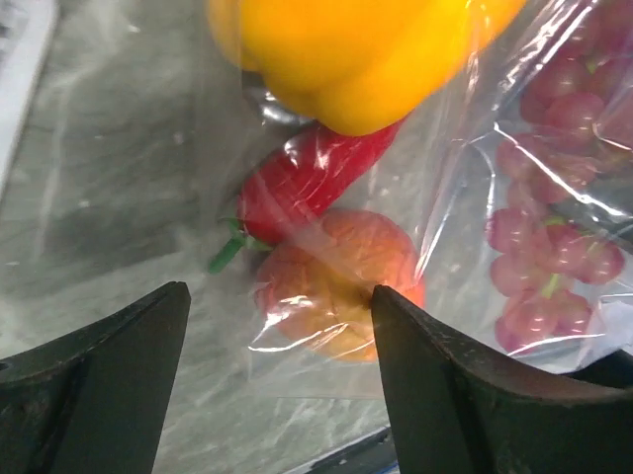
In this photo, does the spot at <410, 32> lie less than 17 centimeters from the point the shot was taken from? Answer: Yep.
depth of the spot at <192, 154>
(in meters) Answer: 0.150 meters.
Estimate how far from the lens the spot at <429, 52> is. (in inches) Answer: 4.1 inches.
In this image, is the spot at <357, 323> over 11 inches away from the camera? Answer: Nope.
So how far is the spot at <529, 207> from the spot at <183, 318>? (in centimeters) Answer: 13.8 centimeters.
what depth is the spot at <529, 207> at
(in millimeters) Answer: 172 millimeters.
